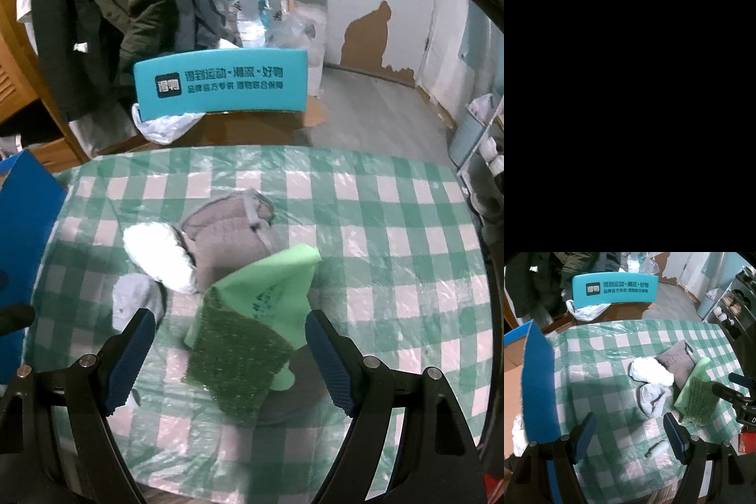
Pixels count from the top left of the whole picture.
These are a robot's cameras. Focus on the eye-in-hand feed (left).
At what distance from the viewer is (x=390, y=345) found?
20.3cm

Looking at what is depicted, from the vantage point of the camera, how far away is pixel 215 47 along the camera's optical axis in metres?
0.33

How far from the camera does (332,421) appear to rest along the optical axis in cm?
17.2

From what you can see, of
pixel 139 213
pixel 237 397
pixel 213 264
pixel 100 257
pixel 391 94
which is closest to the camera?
pixel 237 397

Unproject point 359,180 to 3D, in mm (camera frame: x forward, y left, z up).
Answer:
(270, -135, 89)

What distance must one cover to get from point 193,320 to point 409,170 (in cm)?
32.9

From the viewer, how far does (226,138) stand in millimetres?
503

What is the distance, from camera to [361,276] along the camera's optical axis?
0.23 meters

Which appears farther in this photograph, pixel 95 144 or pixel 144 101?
pixel 95 144

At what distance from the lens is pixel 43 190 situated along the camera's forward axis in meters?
0.23

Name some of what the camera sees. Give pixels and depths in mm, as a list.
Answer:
- green sponge [245,353]: 146 mm

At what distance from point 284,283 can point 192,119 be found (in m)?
0.39

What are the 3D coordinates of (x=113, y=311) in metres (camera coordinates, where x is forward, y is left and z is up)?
(0.201, 0.133, -0.059)

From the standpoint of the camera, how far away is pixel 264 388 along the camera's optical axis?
14.7cm

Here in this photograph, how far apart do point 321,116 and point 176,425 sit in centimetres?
66.1

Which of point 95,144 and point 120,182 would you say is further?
point 95,144

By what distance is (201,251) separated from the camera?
0.668 ft

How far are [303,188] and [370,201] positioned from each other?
85 millimetres
